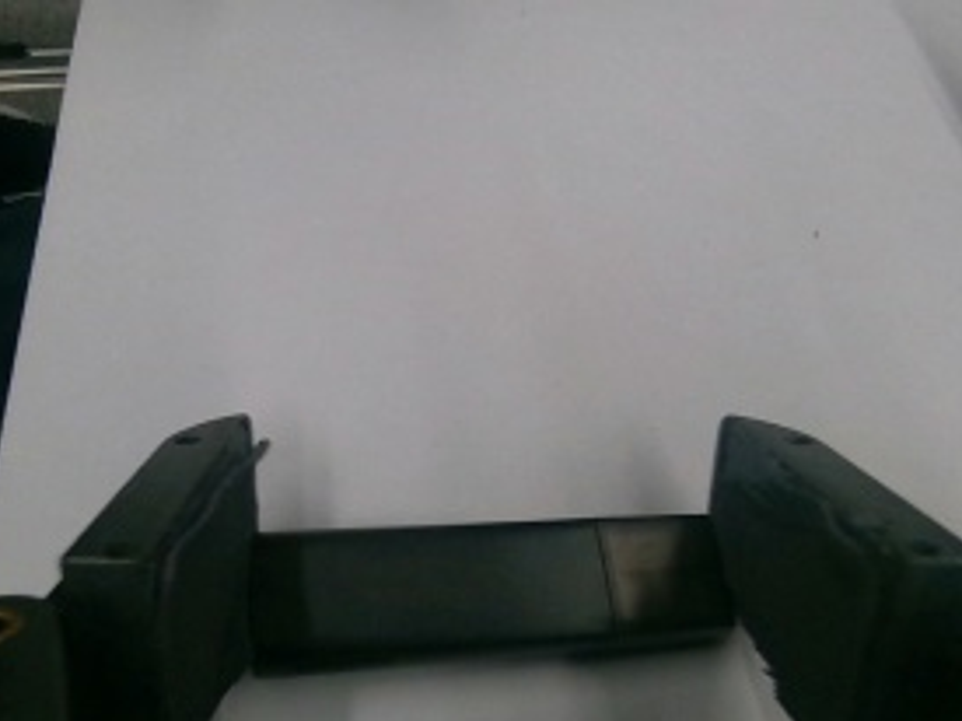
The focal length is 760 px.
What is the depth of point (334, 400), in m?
0.117
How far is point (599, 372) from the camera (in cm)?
12.0
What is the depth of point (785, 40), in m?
0.156
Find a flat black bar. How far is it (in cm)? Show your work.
Pixel: (477, 589)
Edge pixels: (253, 604), (721, 576)
Span in the image = sqrt((721 - 253)**2 + (604 - 576)**2) = 469 px
Real span ~ 5.4 cm
Distance = focal length * real span / span in the image = 760 * 5.4 / 469 = 8.8 cm
